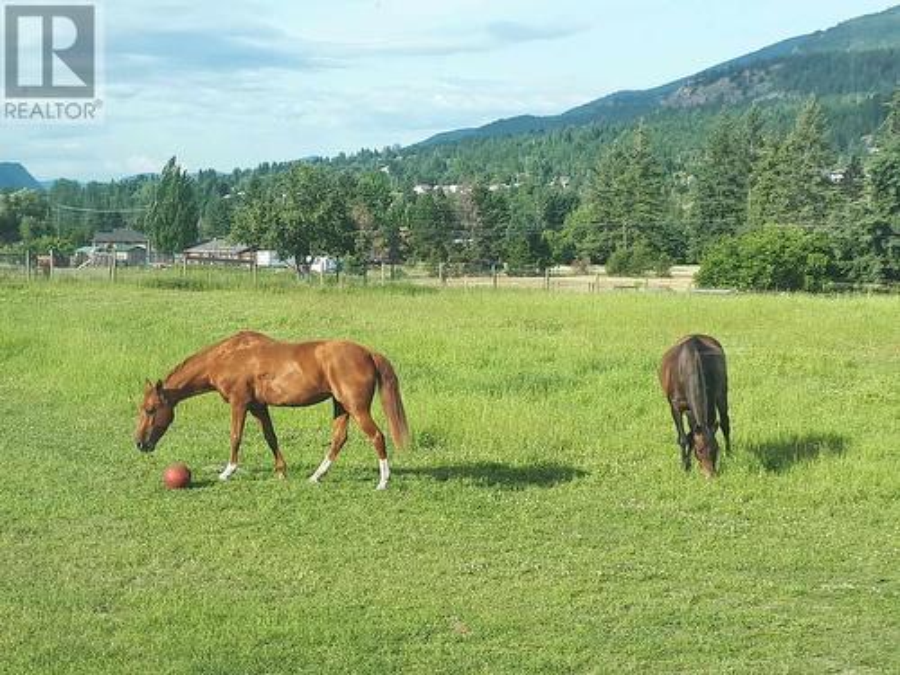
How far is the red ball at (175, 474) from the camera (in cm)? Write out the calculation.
Edge pixels: (163, 476), (192, 476)
True size ≈ 28.1 cm
Size in the image = 192 - 163 = 29 px
Focal length ≈ 1090 px
Distance from the camera = focal length * true size / size in the image = 1090 * 28.1 / 29 = 1056.2 cm
